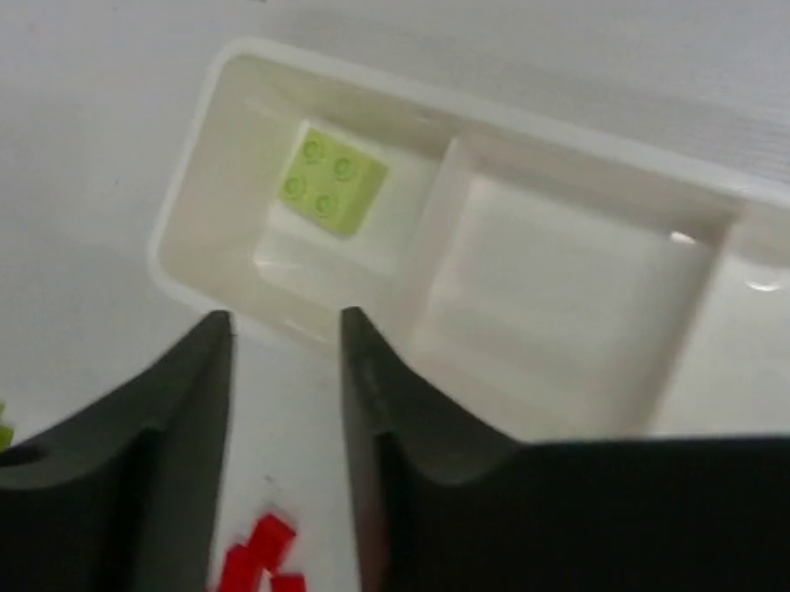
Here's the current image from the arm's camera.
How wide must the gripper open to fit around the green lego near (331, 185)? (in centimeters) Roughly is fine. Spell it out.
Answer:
four centimetres
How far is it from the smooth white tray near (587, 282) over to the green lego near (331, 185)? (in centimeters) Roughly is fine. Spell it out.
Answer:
ten centimetres
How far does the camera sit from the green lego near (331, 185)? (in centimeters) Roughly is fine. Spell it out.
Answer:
twenty-seven centimetres
